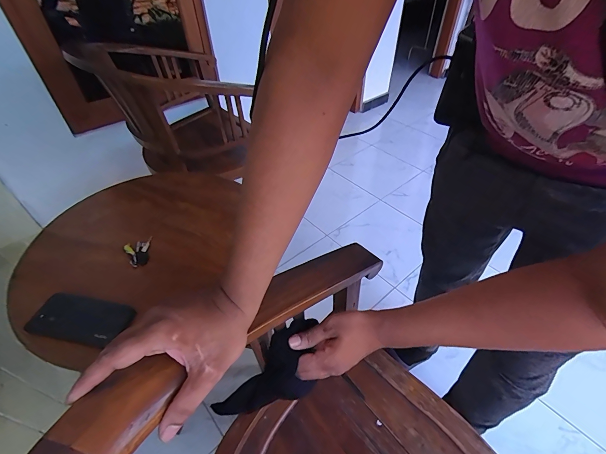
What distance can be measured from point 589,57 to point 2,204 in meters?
1.454

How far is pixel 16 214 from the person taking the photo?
1.092 meters

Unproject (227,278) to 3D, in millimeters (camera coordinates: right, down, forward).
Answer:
(-83, 56, 343)

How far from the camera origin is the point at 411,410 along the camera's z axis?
0.582 m

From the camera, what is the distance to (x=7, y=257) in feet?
3.577

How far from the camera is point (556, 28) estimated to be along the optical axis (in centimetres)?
20.2

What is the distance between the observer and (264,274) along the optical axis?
0.336 m

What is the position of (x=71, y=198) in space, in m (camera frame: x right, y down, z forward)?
(-0.982, -0.120, 1.324)

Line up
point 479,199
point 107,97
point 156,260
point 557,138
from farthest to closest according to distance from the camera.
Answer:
point 107,97 > point 156,260 > point 479,199 > point 557,138

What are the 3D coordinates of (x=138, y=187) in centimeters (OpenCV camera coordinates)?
(-40.7, -9.8, 76.9)

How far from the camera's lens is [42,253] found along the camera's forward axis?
59.0 cm

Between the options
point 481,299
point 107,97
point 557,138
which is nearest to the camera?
point 557,138

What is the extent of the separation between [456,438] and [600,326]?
1.224 feet

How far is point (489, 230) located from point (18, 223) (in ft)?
4.826

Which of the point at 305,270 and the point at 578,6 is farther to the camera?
the point at 305,270

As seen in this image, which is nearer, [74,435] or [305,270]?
[74,435]

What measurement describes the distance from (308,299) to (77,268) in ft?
1.481

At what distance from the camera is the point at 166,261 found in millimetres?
619

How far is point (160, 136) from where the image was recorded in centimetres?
101.0

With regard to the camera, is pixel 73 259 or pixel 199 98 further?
pixel 199 98

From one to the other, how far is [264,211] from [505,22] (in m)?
0.244

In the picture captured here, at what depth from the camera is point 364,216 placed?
1.572 metres

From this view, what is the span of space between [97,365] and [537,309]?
44.0 centimetres
